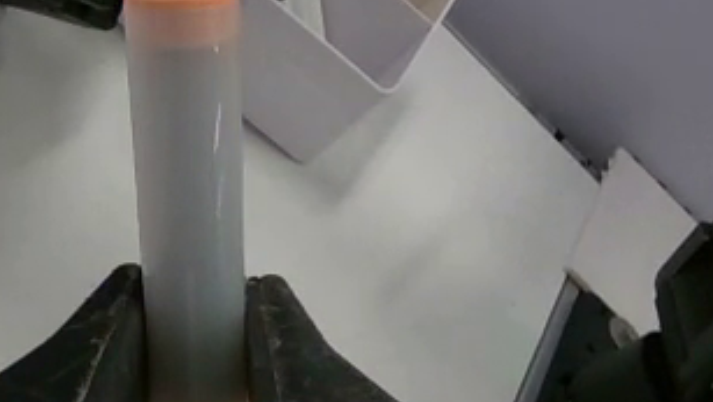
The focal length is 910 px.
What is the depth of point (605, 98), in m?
0.710
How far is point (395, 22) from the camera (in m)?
0.471
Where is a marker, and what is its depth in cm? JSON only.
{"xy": [179, 12], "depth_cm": 10.6}
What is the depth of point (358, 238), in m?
0.490
